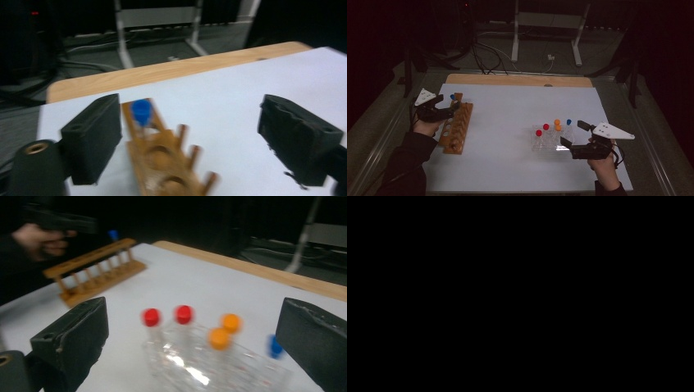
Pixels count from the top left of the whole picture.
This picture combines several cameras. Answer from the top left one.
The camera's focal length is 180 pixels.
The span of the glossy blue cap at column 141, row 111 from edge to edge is 0.6in.
